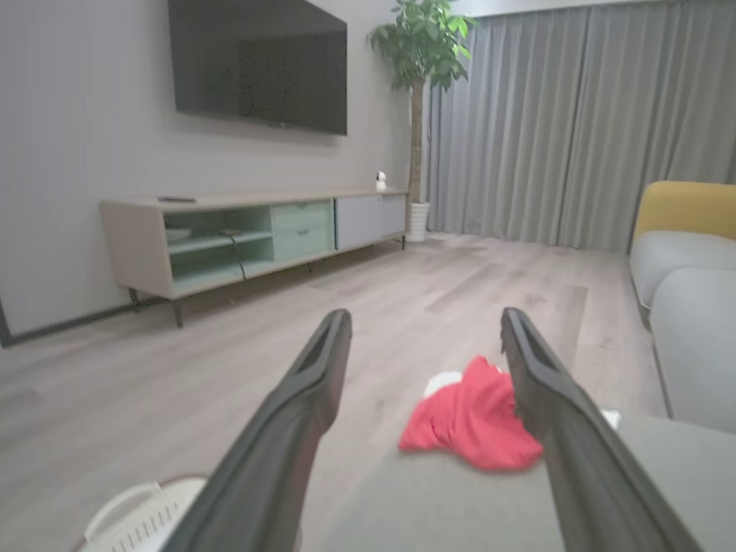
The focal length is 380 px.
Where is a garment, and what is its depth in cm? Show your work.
Pixel: (466, 423)
Endpoints: (437, 391), (500, 470)
Apparent size = sqrt((500 - 437)^2 + (470 - 391)^2) = 101 px
Physical size ≈ 12.5 cm
Depth = focal length * physical size / apparent size = 380 * 12.5 / 101 = 47.0 cm
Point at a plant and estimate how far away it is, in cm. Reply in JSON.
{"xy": [418, 42], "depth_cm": 291.7}
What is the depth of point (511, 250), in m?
3.43
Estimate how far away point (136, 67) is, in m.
1.54
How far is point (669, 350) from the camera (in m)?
1.09
